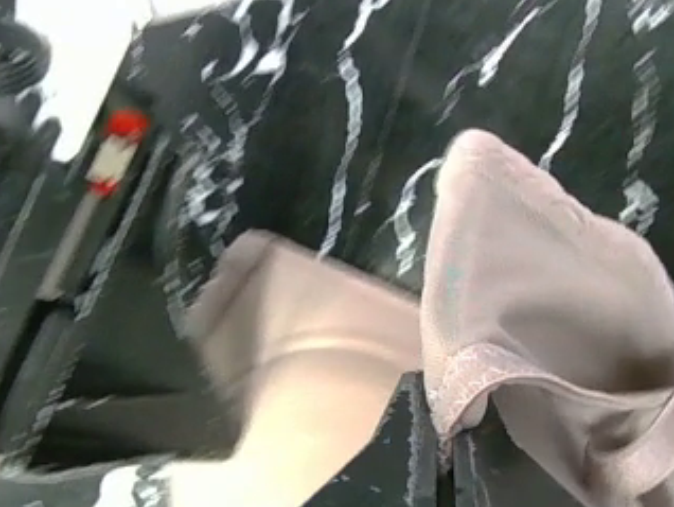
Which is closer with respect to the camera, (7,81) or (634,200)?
(7,81)

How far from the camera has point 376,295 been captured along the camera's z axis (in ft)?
0.917

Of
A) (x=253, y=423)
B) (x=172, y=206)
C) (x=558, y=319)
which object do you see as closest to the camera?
(x=558, y=319)

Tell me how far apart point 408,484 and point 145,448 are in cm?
17.0

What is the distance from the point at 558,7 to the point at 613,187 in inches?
2.47

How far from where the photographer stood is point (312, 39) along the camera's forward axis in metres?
0.300

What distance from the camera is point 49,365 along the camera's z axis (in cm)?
20.1

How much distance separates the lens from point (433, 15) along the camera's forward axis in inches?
11.22

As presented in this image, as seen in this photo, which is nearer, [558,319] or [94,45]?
[558,319]

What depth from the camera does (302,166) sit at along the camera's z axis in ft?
0.981

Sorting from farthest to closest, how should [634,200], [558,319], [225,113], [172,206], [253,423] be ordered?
[225,113], [253,423], [634,200], [172,206], [558,319]

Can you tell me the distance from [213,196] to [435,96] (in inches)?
3.48

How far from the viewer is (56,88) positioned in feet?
0.646

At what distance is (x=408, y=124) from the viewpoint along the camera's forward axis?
0.286 meters

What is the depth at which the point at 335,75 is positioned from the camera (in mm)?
296

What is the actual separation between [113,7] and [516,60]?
13.8 cm

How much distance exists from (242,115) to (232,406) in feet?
0.339

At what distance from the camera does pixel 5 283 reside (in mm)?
189

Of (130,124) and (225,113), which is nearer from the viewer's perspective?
(130,124)

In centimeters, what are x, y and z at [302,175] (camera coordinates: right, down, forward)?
(-1.1, -2.7, 29.9)

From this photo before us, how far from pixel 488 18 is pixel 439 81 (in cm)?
2.7

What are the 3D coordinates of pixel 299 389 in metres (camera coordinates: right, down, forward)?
(-0.012, 0.045, 0.280)

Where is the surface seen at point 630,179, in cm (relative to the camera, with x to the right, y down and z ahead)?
(9.5, -2.4, 26.0)
